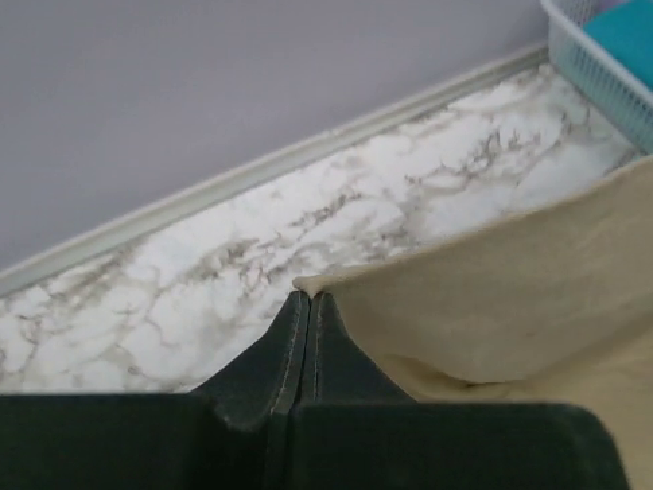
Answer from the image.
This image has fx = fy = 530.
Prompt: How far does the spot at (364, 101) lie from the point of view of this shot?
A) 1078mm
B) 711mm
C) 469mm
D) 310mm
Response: B)

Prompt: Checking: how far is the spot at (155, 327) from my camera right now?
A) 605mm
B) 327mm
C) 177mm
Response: A)

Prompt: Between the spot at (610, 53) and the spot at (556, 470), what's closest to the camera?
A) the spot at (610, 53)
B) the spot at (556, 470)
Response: B)

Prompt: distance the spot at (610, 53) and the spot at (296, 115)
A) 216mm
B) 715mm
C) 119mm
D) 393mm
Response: D)

